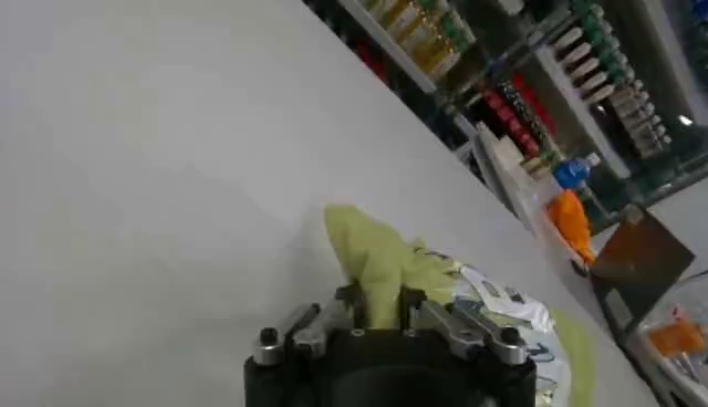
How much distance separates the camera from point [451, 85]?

About 128.3 cm.

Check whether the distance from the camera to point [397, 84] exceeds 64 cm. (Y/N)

Y

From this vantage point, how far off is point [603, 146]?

Approximately 155.9 cm.

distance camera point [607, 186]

Estimated at 172.4 cm.

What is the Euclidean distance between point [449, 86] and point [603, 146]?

Roughly 80.0 cm.

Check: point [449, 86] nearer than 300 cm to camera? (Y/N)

Y

